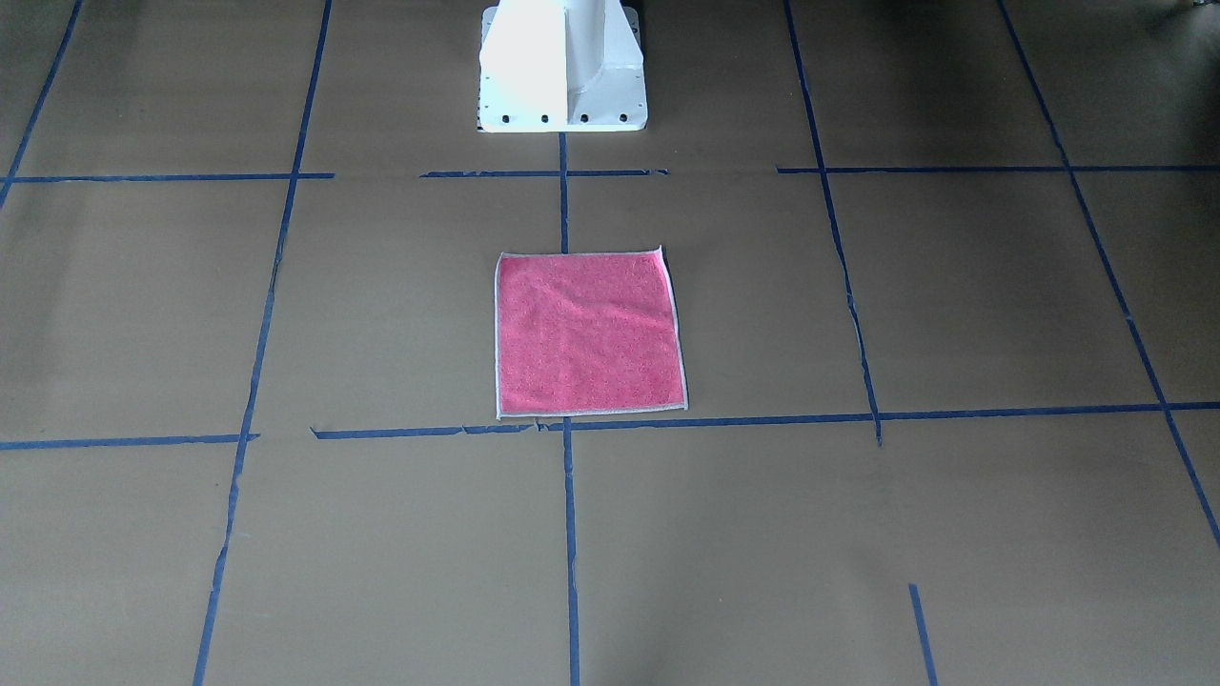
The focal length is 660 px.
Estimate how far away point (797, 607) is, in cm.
75.8
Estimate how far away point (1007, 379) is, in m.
0.887
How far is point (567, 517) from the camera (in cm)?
78.5
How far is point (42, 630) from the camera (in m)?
0.719
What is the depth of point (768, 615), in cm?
75.1
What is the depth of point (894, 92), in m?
1.089
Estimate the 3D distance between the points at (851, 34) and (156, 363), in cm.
118.3
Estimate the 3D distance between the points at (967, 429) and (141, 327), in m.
1.087
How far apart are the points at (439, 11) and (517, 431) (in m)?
0.759
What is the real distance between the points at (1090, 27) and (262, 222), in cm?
144.4
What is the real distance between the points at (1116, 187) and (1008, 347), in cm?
36.8
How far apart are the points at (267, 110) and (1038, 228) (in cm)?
119.6
